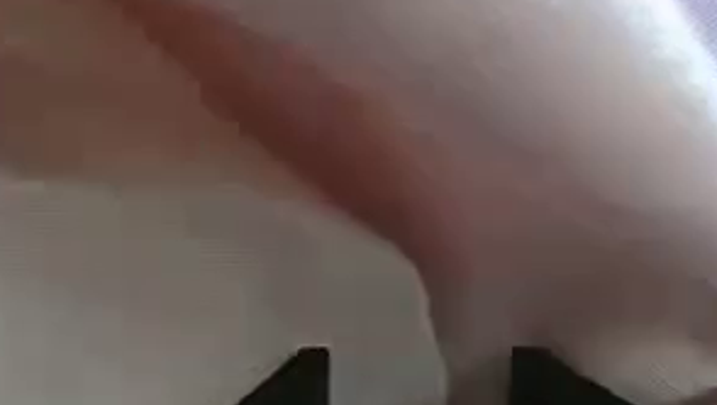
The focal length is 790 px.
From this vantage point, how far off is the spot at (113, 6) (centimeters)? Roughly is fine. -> The spot at (113, 6) sits about 13 centimeters away.
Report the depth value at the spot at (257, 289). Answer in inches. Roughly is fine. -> Estimated at 5 inches.
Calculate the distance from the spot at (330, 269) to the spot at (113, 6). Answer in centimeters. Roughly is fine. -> About 6 centimeters, straight-line.
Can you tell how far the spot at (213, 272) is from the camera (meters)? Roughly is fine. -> About 0.13 meters from the camera.
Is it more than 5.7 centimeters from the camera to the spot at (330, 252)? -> yes
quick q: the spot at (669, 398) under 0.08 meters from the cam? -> no
